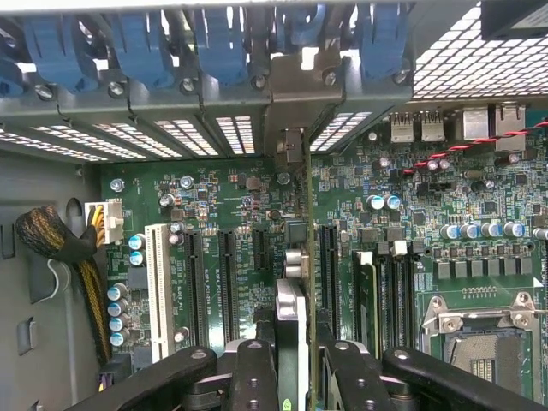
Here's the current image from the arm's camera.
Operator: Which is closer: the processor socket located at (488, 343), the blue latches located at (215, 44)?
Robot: the blue latches
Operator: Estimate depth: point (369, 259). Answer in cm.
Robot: 18.9 centimetres
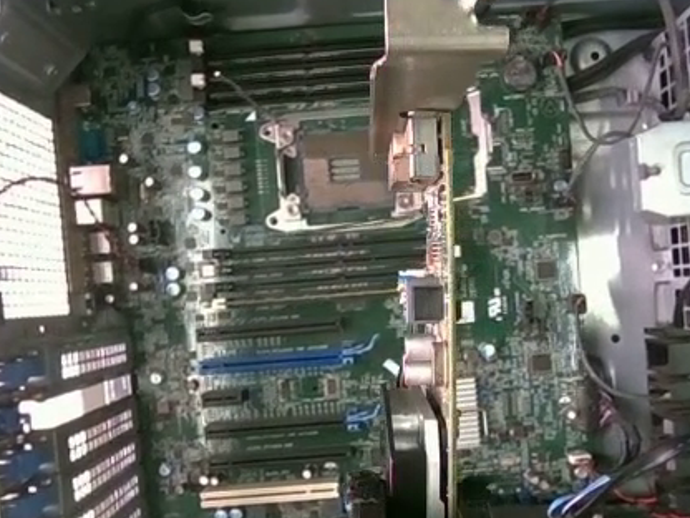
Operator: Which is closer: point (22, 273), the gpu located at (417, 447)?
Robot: the gpu located at (417, 447)
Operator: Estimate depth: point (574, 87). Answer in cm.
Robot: 42.2 centimetres
